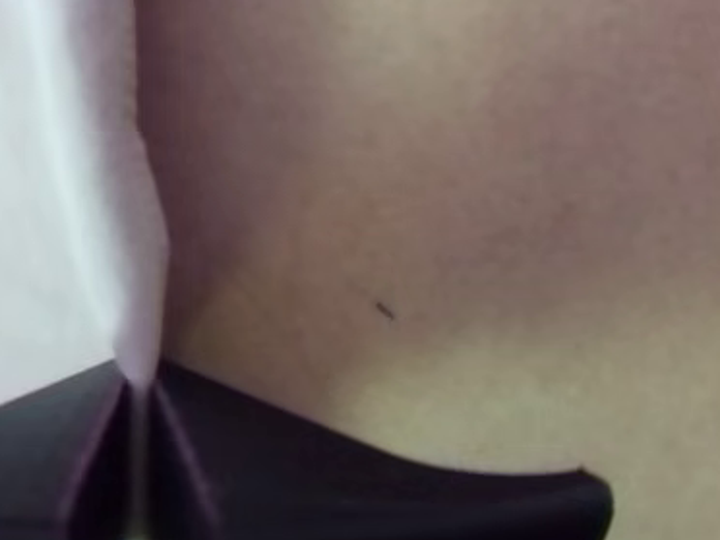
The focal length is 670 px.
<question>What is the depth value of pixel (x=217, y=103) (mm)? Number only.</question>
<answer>102</answer>
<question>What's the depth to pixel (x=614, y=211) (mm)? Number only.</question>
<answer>100</answer>
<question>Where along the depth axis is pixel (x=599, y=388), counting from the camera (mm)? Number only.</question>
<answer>108</answer>
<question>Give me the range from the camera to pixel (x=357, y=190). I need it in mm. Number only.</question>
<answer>103</answer>
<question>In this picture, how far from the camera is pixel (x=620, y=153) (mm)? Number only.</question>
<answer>98</answer>
